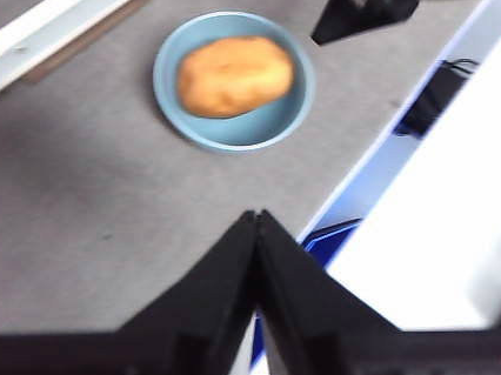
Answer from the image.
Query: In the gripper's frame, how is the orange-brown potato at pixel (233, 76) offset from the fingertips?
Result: In the end effector's own frame, reaching the orange-brown potato at pixel (233, 76) takes a move of 18 mm left, 41 mm down and 292 mm forward.
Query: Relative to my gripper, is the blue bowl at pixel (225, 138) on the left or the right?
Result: Compared with the jaws, the blue bowl at pixel (225, 138) is off to the left.
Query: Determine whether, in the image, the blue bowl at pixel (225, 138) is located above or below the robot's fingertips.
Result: In the image, the blue bowl at pixel (225, 138) is above the robot's fingertips.
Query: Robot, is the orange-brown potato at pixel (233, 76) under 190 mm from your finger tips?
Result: no
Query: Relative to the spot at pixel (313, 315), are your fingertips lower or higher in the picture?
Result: The fingertips are higher in the picture.
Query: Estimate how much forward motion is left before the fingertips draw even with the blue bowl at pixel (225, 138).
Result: The forward distance from the fingertips along the gripper's axis to the blue bowl at pixel (225, 138) is 304 mm.
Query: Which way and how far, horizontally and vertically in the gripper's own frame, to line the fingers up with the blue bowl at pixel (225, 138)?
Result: The alignment correction needed for the blue bowl at pixel (225, 138) in the gripper's frame is 26 mm left and 97 mm down.
